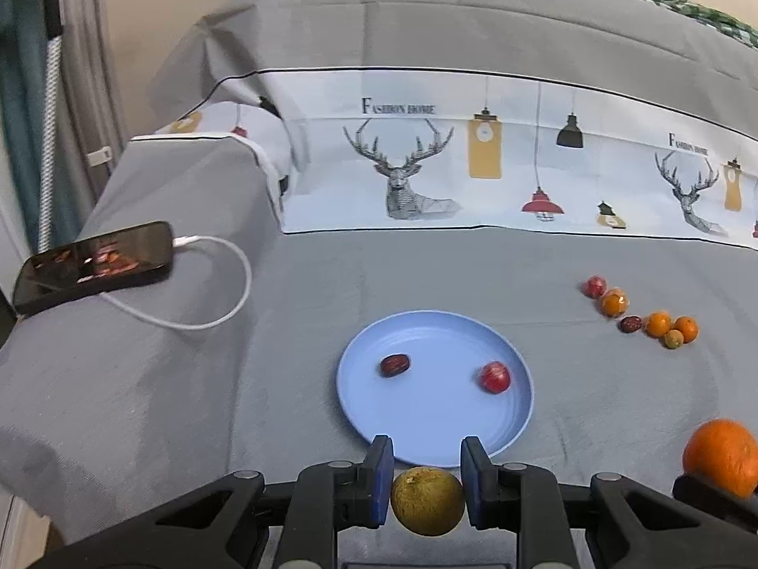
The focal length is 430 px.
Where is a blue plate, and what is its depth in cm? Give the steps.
Location: (430, 406)
Endpoints: (336, 377), (533, 399)
Size in pixels = sqrt((533 - 336)**2 + (399 - 377)**2) = 198 px
Physical size ~ 20.0 cm
Depth = focal length * physical size / size in pixels = 430 * 20.0 / 198 = 43.4 cm
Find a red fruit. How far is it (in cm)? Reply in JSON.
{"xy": [494, 375], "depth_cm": 43.9}
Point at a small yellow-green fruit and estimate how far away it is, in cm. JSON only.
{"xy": [427, 498], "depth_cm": 12.1}
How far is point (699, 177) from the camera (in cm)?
75.7
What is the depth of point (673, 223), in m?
0.752
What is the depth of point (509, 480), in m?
0.101
